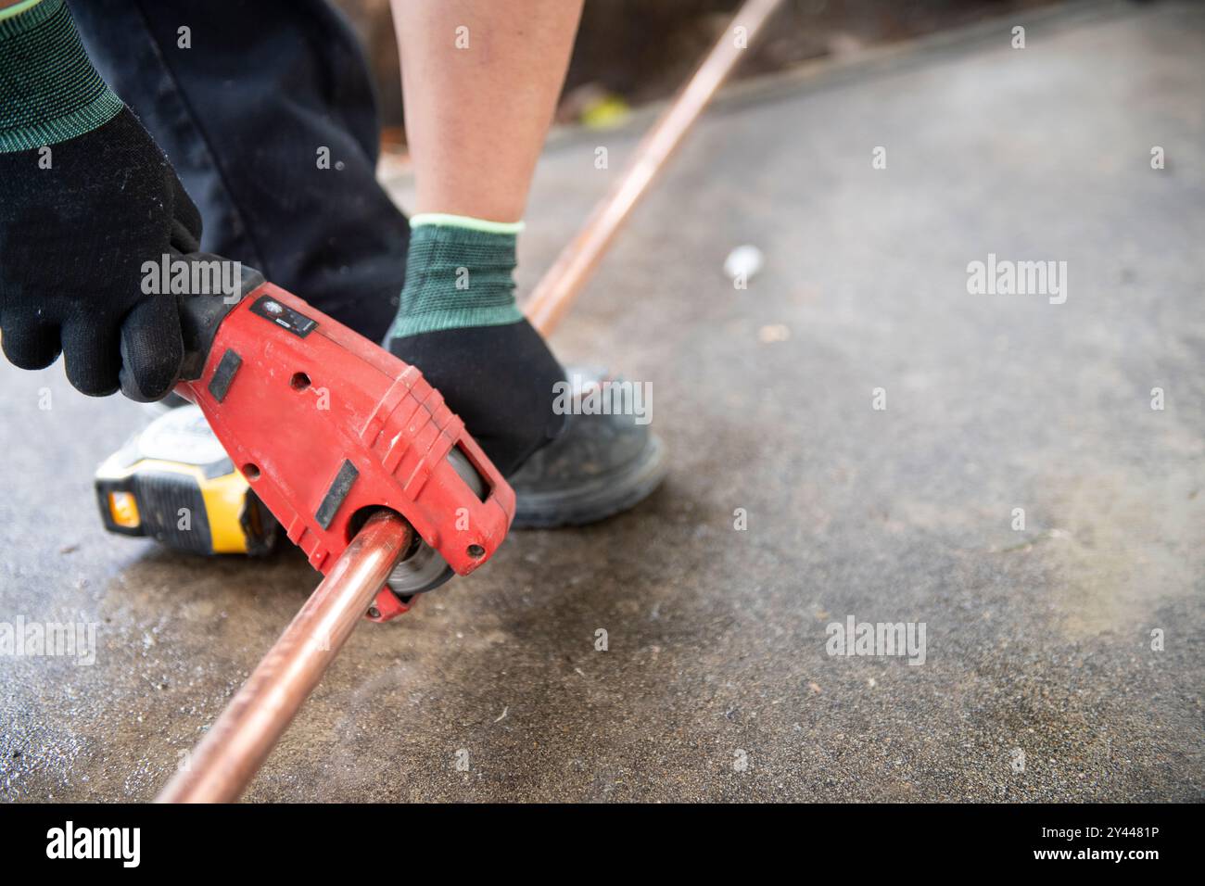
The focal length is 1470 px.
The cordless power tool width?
13.1 cm
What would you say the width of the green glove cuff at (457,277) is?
8.0 cm
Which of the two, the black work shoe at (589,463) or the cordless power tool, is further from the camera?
the black work shoe
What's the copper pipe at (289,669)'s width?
2.7 cm
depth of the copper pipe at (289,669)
71.2 cm
